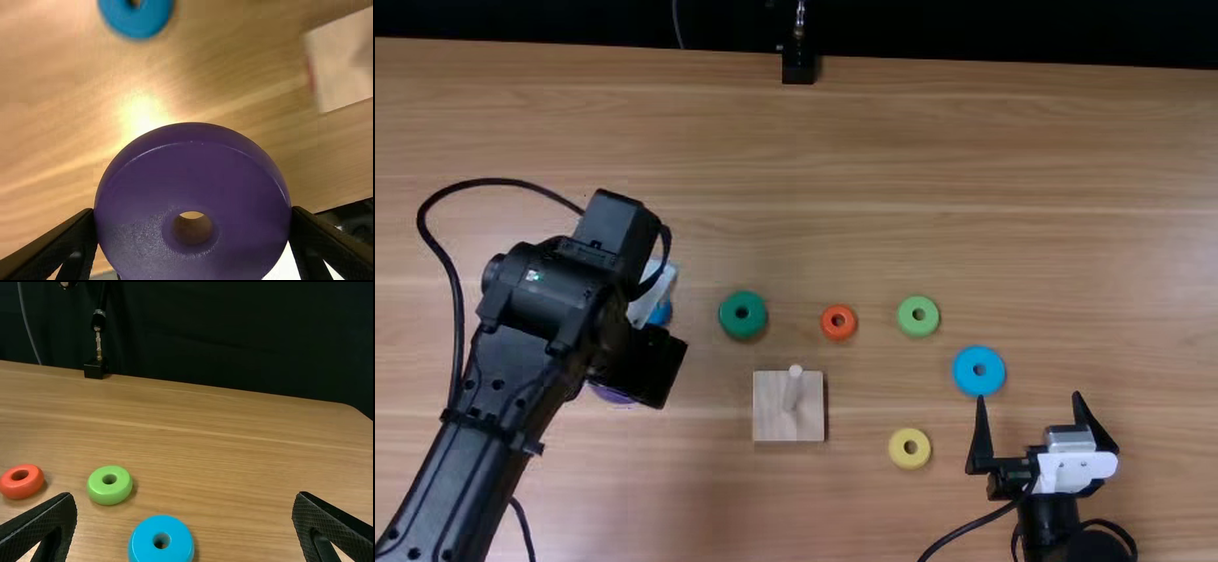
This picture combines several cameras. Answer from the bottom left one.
Prompt: please estimate depth for the black backdrop located at column 245, row 334
Response: 0.636 metres

Prompt: Depth order question: does the point at column 136, row 413 come after the point at column 295, row 541 going away from the camera? Reply YES or NO.
Response: YES

Prompt: Distance of the point at column 81, row 313 from the lens?
Response: 0.618 metres

Prompt: How much distance separates the camera from the point at column 242, row 535?
Response: 0.252 metres

Prompt: How far is the point at column 156, row 321 from me, looking through this camera?
Response: 0.635 metres

Prompt: How far is the point at column 239, row 385 to the black backdrop located at column 245, row 334?
Response: 0.151 metres

Prompt: So how far away from us is the point at column 239, row 385 in this picture?
Response: 0.710 metres

Prompt: How far does the camera sit from the point at column 344, row 345?
Response: 0.633 metres

